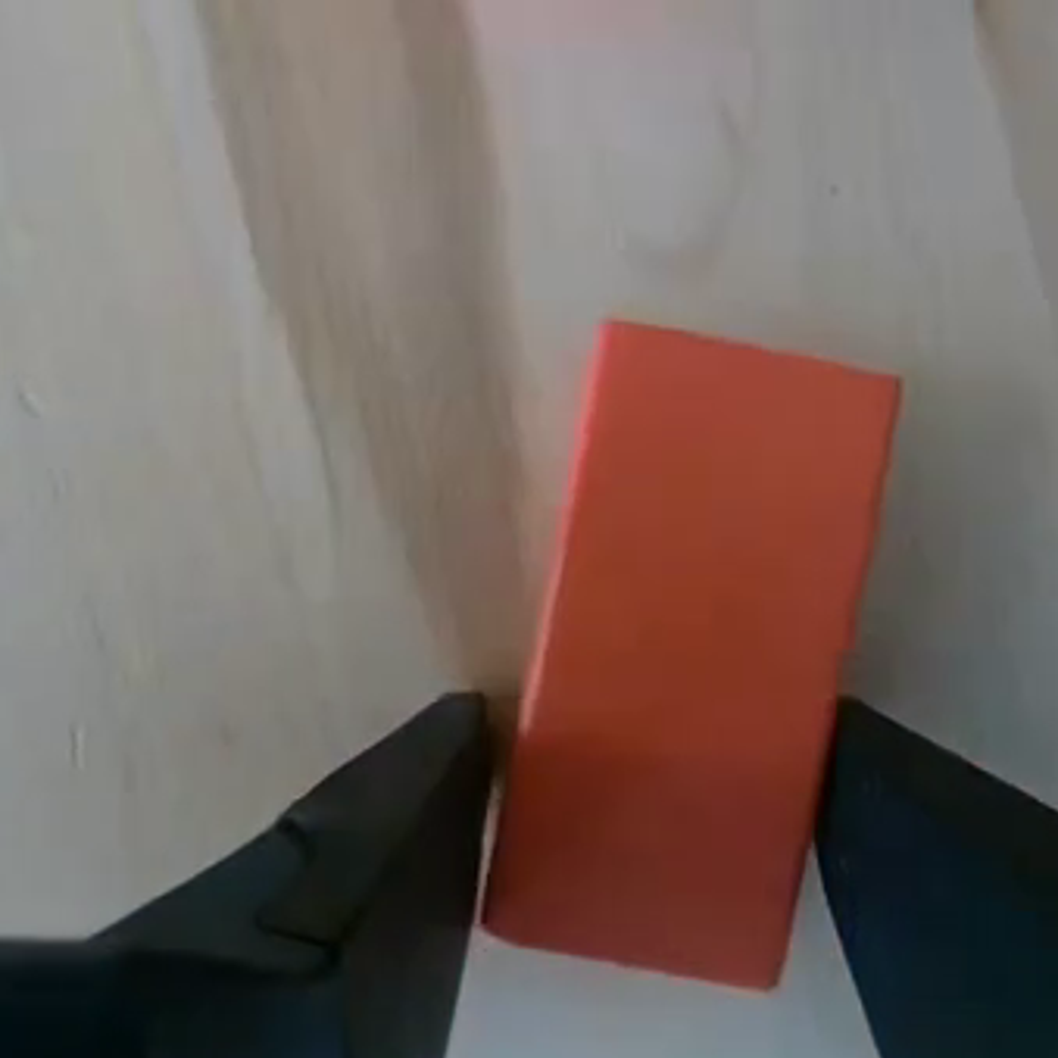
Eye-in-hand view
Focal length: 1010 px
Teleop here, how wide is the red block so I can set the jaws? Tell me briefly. The estimated width of the red block is 2.7cm.
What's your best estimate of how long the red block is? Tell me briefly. The longest visible dimension of the red block is 5.8cm.
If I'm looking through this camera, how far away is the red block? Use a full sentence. The distance from the camera to the red block comes out to 9.2cm.
